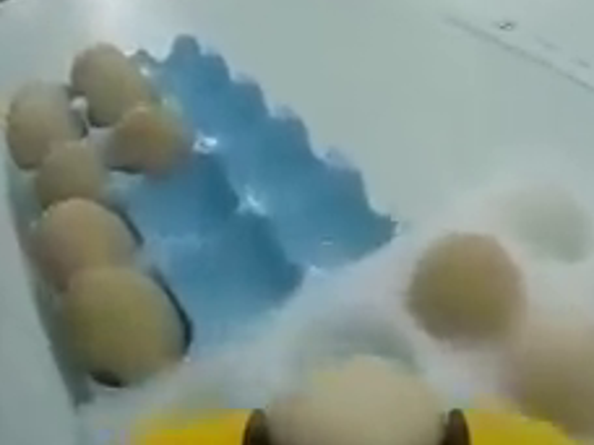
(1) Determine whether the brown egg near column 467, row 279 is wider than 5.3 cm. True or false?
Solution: False.
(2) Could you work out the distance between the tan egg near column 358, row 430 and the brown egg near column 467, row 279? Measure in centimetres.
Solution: 9.6 cm.
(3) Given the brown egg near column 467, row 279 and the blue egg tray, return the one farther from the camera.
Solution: The blue egg tray.
